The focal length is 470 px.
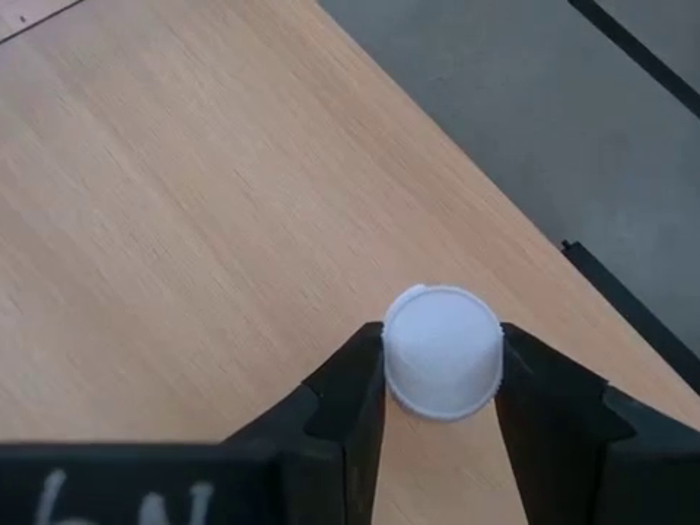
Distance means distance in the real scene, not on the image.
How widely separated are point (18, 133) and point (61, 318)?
0.061 meters

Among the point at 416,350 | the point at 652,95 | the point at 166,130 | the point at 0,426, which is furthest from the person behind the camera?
the point at 652,95

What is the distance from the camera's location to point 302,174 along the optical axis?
155 millimetres

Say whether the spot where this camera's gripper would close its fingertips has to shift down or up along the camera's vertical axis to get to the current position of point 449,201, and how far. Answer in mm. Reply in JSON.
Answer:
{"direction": "up", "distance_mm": 38}

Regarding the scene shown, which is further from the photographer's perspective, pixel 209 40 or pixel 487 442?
pixel 209 40

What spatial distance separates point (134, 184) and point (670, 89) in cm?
121.2

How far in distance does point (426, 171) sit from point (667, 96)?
3.726ft

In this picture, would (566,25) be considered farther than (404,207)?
Yes

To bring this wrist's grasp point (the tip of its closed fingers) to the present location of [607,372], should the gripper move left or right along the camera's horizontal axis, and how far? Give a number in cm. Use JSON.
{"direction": "right", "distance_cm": 6.4}

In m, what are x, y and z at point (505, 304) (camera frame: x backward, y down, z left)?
(-0.150, 0.014, -0.051)

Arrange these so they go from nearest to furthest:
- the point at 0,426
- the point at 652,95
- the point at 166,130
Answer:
the point at 0,426 → the point at 166,130 → the point at 652,95

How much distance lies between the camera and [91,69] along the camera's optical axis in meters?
0.161

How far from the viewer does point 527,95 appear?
97.6 cm

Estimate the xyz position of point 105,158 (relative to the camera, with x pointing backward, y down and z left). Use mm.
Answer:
(-153, -32, 76)

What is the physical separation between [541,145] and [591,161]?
0.111 meters

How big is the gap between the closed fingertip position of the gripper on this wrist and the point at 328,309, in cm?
4.7

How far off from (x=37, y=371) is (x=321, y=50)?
0.132 metres

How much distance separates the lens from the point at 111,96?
159mm

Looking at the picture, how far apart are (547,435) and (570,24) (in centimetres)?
121.1

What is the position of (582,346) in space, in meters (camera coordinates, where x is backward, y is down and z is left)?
(-0.149, 0.028, -0.077)

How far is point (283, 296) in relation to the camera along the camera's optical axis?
0.480 ft

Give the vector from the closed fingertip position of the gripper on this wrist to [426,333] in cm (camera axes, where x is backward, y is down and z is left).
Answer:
(1.6, -0.4, 0.5)

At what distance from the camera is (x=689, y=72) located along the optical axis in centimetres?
100.4

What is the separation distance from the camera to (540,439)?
74 mm

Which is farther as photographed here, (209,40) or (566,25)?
(566,25)

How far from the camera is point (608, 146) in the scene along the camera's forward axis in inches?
37.61

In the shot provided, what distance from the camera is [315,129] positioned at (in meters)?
0.158
